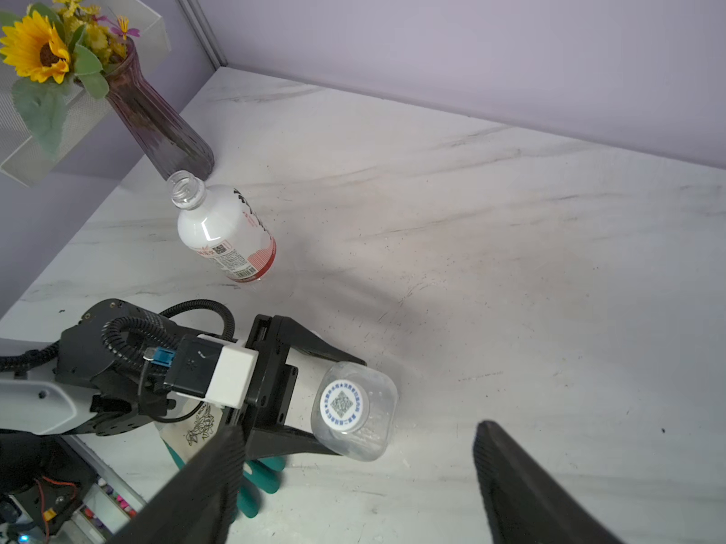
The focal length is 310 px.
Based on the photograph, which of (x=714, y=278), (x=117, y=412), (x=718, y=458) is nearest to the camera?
(x=117, y=412)

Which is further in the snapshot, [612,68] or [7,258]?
[7,258]

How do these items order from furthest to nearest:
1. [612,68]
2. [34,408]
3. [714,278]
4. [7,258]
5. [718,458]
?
[7,258]
[612,68]
[714,278]
[718,458]
[34,408]

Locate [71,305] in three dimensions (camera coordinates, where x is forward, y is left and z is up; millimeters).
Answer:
(513, 502, -54)

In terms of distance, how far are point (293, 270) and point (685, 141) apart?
0.619 m

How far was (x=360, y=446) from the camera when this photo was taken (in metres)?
0.227

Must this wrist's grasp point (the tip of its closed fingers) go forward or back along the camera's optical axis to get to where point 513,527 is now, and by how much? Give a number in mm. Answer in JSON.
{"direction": "back", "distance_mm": 18}

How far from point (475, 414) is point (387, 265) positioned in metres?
0.214

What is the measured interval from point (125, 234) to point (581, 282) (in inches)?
29.66

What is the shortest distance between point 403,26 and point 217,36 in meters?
0.479

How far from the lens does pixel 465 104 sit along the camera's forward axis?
0.569 meters

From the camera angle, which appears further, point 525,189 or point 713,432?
point 525,189

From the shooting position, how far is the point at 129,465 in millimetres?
400

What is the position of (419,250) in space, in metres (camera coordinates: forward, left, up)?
(0.462, -0.084, 0.030)

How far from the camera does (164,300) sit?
1.610 ft

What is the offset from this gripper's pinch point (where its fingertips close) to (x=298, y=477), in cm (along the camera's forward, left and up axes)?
(27.1, 7.6, -18.0)

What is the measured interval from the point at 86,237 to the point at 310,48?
1.841ft

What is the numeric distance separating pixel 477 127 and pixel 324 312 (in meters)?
0.401

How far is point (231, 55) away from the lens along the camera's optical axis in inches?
28.90

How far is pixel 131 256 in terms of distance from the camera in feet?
1.759

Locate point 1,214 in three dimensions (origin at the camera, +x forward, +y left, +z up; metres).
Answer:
(0.507, 0.624, 0.092)

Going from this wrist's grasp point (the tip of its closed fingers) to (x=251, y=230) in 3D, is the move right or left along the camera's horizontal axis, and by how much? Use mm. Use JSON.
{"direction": "left", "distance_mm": 118}

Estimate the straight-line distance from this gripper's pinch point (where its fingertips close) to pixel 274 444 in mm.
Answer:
178

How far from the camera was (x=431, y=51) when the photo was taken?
1.704 feet

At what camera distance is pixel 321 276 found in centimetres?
46.8

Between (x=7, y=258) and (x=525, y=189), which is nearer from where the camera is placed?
(x=525, y=189)

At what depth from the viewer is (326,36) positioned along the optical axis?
0.582m
